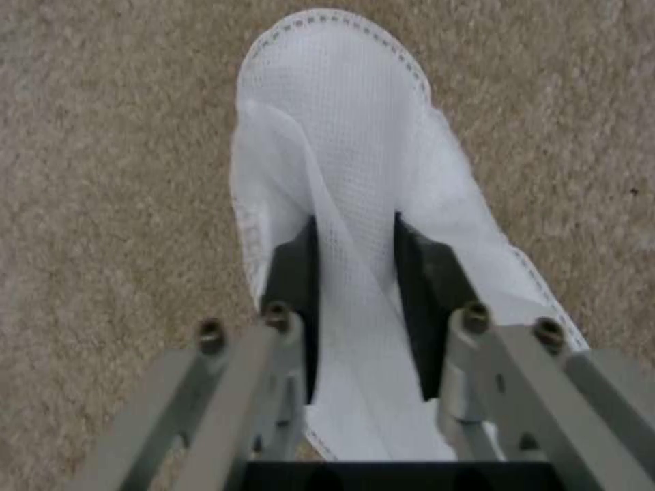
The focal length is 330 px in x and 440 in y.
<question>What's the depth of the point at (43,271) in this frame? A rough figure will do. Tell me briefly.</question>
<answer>It's 125 mm away.</answer>
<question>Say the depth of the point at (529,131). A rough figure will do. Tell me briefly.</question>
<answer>Maybe 132 mm.</answer>
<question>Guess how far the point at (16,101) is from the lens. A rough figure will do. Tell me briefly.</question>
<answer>Maybe 116 mm.</answer>
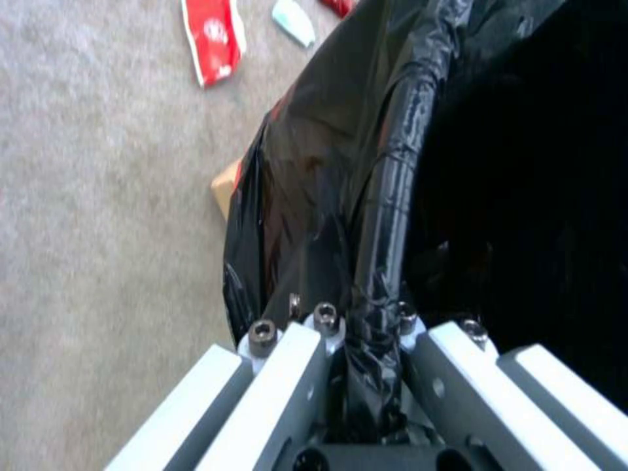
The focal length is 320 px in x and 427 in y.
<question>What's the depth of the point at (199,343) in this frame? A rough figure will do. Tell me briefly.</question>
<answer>It's 433 mm away.</answer>
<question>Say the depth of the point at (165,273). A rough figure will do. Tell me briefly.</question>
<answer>Maybe 440 mm.</answer>
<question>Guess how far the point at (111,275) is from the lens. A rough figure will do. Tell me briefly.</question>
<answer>Maybe 407 mm.</answer>
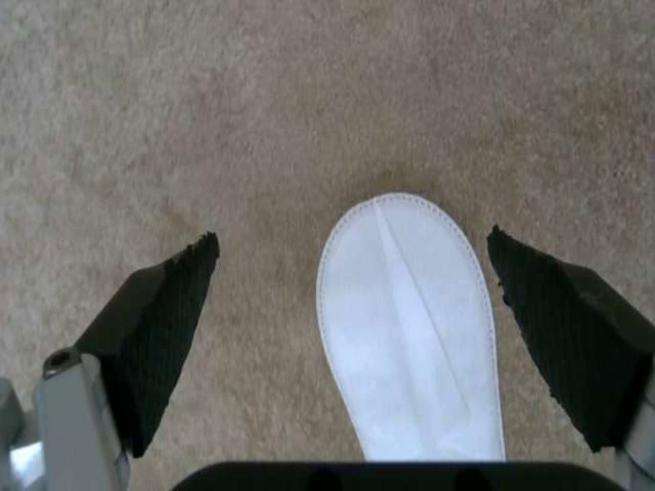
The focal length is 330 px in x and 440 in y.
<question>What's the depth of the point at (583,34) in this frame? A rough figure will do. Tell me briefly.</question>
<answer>It's 183 mm away.</answer>
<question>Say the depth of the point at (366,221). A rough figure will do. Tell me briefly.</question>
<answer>Maybe 216 mm.</answer>
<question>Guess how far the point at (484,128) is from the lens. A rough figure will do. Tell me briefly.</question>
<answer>Maybe 201 mm.</answer>
